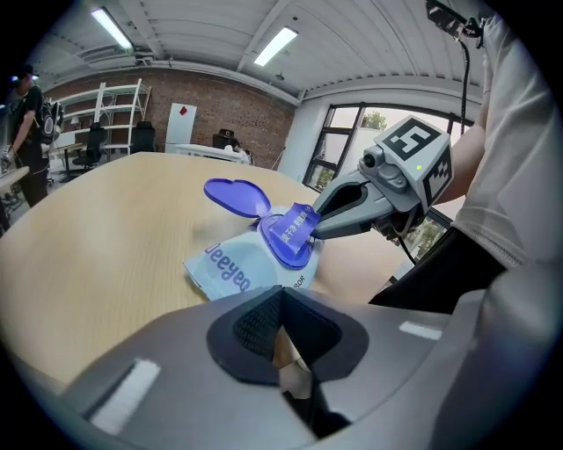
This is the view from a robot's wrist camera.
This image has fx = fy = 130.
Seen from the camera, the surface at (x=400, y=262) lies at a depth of 32.2 centimeters.
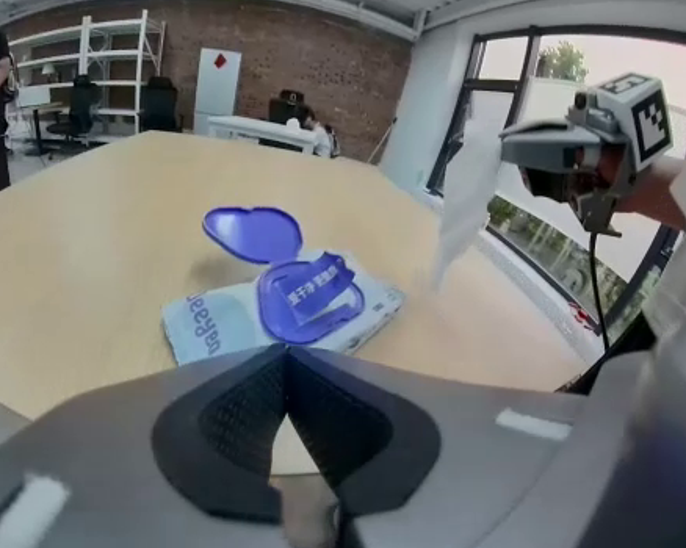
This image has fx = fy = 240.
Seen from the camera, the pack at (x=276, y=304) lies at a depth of 19.0 centimeters.
